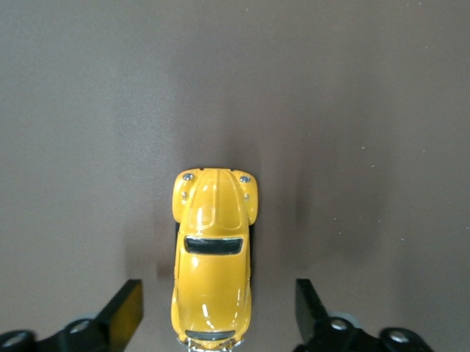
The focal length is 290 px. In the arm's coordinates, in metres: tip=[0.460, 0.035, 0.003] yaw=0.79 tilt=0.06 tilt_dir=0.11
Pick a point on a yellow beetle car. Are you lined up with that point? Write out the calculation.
Yellow beetle car: pixel (213, 253)
Spot straight below the gripper: (219, 286)
Error right in the image ≈ -0.002 m
Error up in the image ≈ 0.028 m
Image right, in the arm's axes = (cos(yaw), sin(yaw)) = (cos(0.79), sin(0.79)) = (0.704, 0.710)
Image up, in the arm's axes = (-sin(yaw), cos(yaw)) = (-0.710, 0.704)
Move = error right × image right + error up × image up = -0.002 × (0.704, 0.710) + 0.028 × (-0.710, 0.704) = (-0.021, 0.018) m
Goal = tip + move = (0.460, 0.035) + (-0.021, 0.018) = (0.439, 0.053) m
Distance to move = √((-0.021)² + 0.018²) = 0.028 m
Lined up (within 0.02 m)? 0.028 ≥ 0.02, so no
